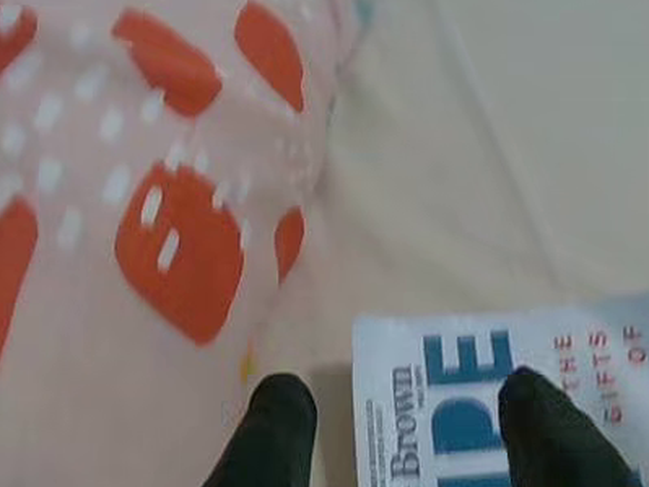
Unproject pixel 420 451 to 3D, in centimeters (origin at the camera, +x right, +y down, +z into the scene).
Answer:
(4.0, 8.7, 27.0)

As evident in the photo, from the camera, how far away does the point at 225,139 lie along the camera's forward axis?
0.300 m

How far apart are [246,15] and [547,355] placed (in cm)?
23.2

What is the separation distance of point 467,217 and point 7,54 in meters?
0.248

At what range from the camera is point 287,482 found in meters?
0.074

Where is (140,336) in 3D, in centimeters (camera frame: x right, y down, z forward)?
(-6.2, 3.2, 22.7)

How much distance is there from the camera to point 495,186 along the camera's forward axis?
397 mm

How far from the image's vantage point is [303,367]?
1.088 ft

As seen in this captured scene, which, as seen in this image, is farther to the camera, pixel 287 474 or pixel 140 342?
pixel 140 342

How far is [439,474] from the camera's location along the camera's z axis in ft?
0.869

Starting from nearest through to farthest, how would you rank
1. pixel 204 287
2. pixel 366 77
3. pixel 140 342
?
pixel 140 342
pixel 204 287
pixel 366 77

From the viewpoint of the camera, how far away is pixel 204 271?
0.263 meters

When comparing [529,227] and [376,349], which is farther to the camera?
[529,227]

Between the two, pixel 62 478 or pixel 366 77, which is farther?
pixel 366 77

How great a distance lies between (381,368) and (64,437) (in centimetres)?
13.8

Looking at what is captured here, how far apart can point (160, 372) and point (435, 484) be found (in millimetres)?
120

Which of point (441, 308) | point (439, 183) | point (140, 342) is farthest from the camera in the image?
point (439, 183)

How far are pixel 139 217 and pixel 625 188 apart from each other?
0.276 m

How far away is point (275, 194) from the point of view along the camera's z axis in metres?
0.335

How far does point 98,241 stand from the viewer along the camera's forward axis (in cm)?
22.5

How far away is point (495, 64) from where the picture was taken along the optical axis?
18.86 inches

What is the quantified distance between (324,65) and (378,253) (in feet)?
0.430

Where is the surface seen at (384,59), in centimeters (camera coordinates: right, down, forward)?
(4.5, -13.5, 50.3)
